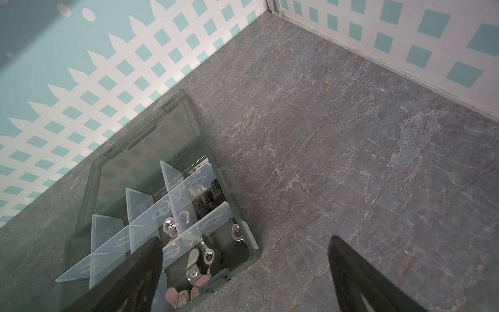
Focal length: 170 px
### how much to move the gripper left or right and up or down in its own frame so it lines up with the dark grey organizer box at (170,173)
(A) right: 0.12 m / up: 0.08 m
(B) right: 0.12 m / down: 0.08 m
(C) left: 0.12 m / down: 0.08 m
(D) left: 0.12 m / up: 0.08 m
(C)

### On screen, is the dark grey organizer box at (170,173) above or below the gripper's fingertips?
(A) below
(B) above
(B)

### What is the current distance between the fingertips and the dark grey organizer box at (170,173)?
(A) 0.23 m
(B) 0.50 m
(A)

